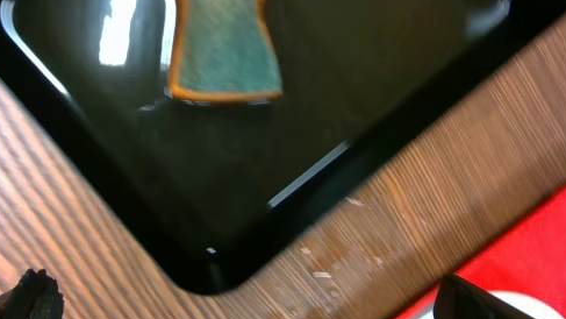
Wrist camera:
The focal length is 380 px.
Does the point at (412, 292) fall at a range of less than 450 mm from the camera? (yes/no) -> Yes
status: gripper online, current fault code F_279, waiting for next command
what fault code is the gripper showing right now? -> the current fault code is F_279.
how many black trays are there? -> just one
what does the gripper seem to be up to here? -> probably moving a sponge into or out of a tray
Estimate depth: the point at (488, 233). -> 272 mm
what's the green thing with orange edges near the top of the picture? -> looks like a sponge
